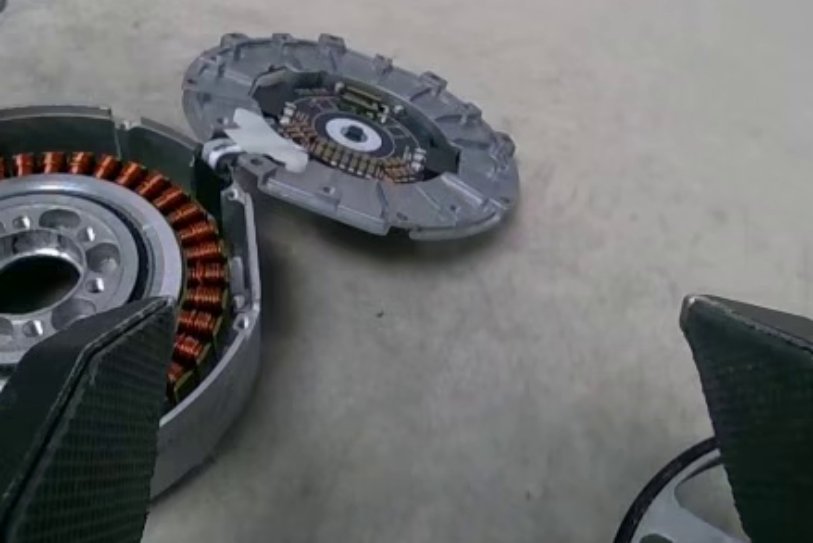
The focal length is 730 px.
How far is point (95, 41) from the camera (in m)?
0.22
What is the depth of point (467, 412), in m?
0.15
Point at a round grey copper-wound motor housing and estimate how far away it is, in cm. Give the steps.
Position in the image: (460, 195)
Endpoints: (186, 72), (517, 195)
Size in the image = √((517 − 186)² + (195 − 72)²) = 353 px
Physical size ≈ 8.6 cm
Depth = focal length × physical size ÷ size in the image = 730 × 8.6 ÷ 353 = 17.8 cm
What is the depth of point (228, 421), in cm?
13.7
